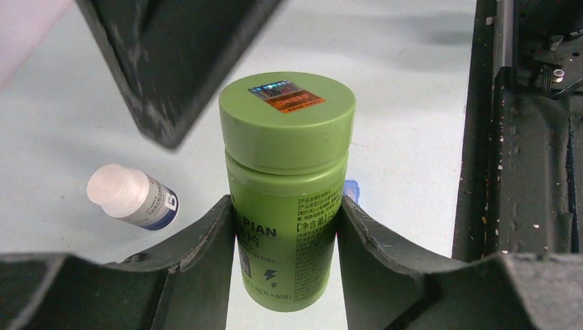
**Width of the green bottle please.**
43 millimetres

